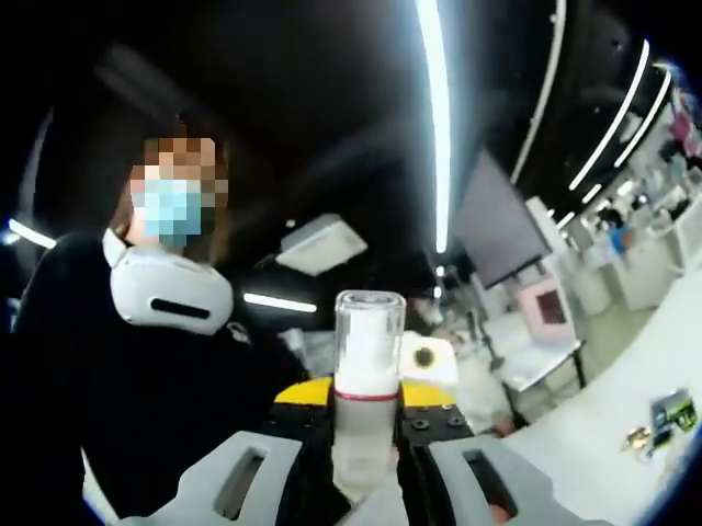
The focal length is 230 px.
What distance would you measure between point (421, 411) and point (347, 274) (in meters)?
4.588

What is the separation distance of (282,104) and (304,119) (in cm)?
25.5

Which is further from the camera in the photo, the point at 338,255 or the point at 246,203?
the point at 338,255

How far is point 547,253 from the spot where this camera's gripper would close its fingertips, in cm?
56.0

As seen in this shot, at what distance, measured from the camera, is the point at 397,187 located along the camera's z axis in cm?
280.6

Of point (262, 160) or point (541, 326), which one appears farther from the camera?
point (262, 160)

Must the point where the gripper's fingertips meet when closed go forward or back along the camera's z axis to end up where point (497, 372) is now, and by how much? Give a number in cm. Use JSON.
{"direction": "forward", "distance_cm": 58.9}

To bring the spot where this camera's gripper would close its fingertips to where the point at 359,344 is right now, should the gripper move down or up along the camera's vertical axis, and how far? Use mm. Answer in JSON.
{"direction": "up", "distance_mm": 25}

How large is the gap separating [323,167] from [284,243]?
3.639ft

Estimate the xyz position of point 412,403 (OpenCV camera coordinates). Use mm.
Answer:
(20, 55, 87)

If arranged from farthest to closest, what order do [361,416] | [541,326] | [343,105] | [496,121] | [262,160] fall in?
[496,121] > [262,160] > [343,105] > [541,326] > [361,416]

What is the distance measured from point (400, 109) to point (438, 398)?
2.325 m

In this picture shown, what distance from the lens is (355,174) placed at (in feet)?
7.898

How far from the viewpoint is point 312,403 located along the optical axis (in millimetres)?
82

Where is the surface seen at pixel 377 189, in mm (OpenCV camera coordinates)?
(148, -1054, 2725)

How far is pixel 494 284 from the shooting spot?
2.830 feet

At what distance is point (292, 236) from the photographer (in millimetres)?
2796

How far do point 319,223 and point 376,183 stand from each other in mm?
829

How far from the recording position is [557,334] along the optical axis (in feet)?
1.852

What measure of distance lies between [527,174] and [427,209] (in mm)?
2130

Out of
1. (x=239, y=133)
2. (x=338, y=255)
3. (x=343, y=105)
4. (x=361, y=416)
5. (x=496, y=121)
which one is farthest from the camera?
(x=338, y=255)

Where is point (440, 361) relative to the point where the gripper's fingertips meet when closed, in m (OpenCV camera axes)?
(0.066, 0.035, 0.095)

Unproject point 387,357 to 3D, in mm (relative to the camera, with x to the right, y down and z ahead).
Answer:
(10, 37, 98)

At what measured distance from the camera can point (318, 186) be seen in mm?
2382

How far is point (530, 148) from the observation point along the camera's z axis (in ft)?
8.394

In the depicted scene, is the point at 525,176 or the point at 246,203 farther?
the point at 525,176

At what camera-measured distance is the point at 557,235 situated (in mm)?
3243
